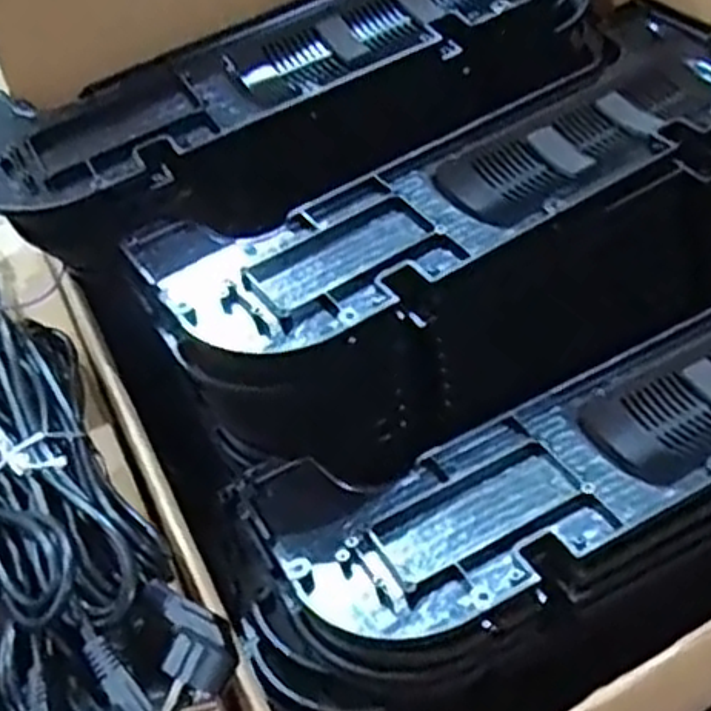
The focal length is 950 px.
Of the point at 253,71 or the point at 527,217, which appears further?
the point at 253,71

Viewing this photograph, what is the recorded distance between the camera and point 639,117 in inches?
27.65

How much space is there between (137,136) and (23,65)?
0.12 meters

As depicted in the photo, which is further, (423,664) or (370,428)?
(370,428)

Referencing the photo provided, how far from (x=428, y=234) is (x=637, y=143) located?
17.6 centimetres

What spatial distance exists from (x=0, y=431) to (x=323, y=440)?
0.20 metres

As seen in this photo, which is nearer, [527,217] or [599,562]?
[599,562]

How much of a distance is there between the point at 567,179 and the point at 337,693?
36.5 centimetres

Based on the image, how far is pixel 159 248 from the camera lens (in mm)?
642

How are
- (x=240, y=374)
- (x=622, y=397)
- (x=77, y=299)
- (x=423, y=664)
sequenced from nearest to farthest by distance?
(x=423, y=664) < (x=240, y=374) < (x=622, y=397) < (x=77, y=299)

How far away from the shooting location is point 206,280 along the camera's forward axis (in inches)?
24.23

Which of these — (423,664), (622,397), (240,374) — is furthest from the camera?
(622,397)

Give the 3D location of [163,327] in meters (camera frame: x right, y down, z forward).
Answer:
(-0.124, -0.018, 0.614)

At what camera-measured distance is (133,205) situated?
64.4cm

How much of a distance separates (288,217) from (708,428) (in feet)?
0.99

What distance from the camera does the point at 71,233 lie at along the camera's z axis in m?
0.64

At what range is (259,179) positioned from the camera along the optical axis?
2.161 ft

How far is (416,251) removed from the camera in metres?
0.61

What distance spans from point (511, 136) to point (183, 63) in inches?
9.80

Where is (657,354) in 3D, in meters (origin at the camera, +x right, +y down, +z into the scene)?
(0.201, -0.001, 0.639)

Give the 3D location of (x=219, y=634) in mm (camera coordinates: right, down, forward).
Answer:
(-69, 141, 486)

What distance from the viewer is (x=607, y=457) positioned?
58.6cm

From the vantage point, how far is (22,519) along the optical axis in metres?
0.53
